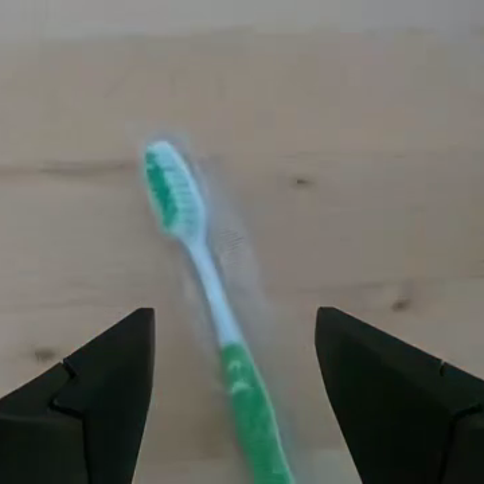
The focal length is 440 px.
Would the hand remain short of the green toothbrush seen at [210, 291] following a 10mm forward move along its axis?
yes
